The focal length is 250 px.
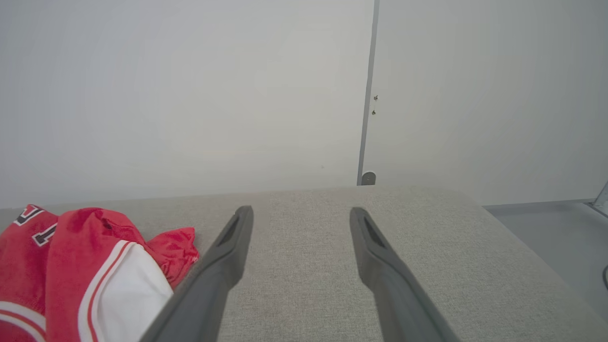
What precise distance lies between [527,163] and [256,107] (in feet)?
2.75

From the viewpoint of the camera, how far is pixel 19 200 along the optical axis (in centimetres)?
62.5

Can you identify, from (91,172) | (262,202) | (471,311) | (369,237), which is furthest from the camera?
(91,172)

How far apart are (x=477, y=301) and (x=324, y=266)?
170mm

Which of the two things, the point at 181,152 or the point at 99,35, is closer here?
the point at 99,35

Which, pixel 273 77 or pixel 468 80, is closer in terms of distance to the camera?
pixel 273 77

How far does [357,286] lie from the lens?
0.927 ft

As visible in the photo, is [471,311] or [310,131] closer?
[471,311]

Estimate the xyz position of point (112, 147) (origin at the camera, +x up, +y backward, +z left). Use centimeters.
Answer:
(5.7, -58.0, 46.3)

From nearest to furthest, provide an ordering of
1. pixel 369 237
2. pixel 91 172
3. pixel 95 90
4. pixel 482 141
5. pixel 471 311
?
1. pixel 369 237
2. pixel 471 311
3. pixel 95 90
4. pixel 91 172
5. pixel 482 141

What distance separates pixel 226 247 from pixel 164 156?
0.61 metres

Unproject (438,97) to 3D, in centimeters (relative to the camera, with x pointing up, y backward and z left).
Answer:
(19.0, -64.5, -34.8)

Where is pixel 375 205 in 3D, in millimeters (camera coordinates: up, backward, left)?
(-59, -427, -122)

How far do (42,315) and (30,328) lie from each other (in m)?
0.01

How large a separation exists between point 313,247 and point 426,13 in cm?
55.8

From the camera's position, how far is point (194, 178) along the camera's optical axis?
2.111 ft

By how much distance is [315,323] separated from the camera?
24.7cm

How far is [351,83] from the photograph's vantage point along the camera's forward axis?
0.56 metres

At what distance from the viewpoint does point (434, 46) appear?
57.8cm

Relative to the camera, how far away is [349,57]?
535 mm

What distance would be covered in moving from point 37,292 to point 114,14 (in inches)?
19.45

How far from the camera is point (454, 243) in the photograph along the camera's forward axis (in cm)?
34.8

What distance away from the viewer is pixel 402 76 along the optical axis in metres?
0.61
